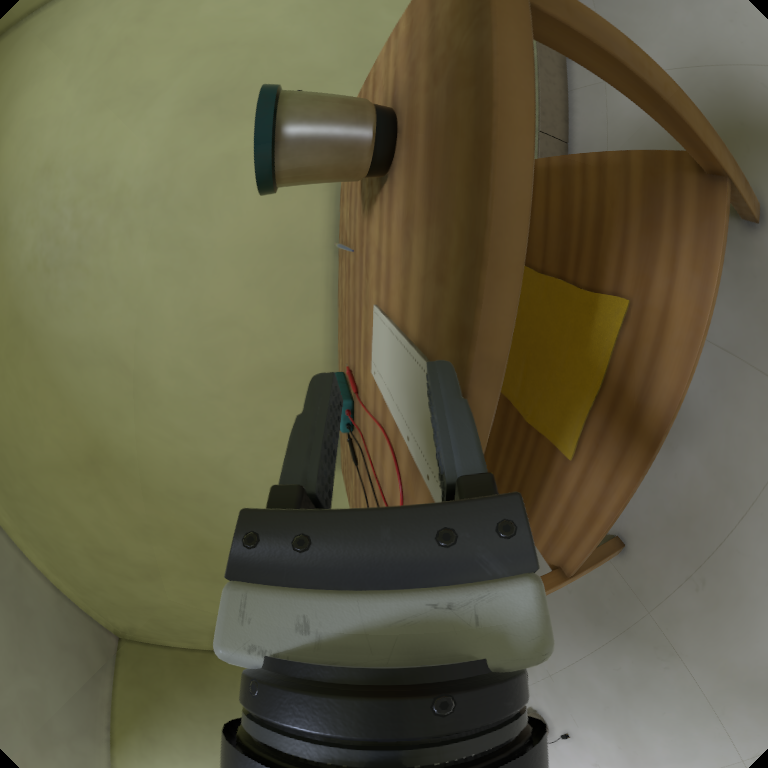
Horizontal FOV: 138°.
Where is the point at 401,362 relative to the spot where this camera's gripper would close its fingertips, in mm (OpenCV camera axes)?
(14, -16, 118)

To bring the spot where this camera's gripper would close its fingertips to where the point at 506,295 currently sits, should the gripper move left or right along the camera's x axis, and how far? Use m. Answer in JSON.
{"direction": "right", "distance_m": 0.059}

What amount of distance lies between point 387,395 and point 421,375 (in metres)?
0.095

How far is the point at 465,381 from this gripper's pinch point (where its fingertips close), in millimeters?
51

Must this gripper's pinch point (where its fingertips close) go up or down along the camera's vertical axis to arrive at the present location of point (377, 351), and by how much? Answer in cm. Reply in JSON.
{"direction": "up", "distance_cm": 3.3}

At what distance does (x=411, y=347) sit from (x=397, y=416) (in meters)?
0.072

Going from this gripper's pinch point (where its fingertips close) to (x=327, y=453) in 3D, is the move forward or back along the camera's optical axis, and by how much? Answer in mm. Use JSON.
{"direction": "back", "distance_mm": 28}

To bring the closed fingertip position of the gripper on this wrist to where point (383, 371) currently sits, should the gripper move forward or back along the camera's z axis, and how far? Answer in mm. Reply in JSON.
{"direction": "forward", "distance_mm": 178}

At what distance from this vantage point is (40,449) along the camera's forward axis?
2.037ft

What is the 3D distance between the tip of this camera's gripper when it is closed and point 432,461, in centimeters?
9.0

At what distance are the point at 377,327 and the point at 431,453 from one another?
0.530 ft

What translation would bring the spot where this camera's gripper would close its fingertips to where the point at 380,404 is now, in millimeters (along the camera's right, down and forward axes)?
(-3, 23, 219)

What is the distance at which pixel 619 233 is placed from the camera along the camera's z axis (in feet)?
1.247

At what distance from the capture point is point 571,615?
0.707m

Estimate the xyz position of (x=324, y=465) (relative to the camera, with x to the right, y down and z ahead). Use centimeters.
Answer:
(-1.8, 2.5, 9.5)

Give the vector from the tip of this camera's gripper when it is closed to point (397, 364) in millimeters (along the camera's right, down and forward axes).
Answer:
(12, -15, 130)

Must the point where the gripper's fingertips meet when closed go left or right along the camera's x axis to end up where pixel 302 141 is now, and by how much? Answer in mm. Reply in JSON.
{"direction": "left", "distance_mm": 64}

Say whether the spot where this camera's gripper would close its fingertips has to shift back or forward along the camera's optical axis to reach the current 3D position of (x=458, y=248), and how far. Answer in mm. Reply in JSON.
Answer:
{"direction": "forward", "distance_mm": 20}

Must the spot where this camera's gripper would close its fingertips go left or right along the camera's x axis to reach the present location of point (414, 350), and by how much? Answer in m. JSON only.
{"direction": "right", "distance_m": 0.022}

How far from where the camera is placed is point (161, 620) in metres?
1.226
